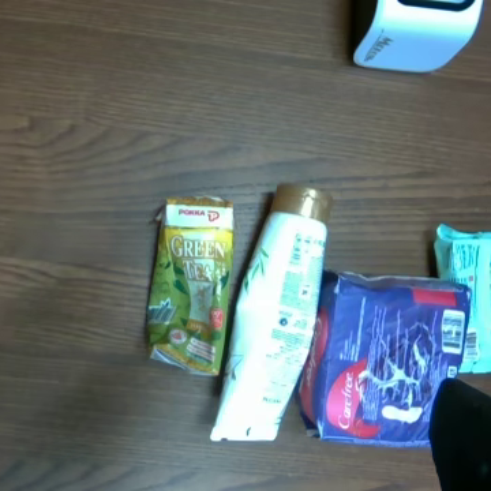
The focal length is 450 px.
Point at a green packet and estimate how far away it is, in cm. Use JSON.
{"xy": [187, 306], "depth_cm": 34.6}
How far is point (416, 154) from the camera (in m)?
0.414
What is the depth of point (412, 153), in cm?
41.3
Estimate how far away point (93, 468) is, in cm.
36.4
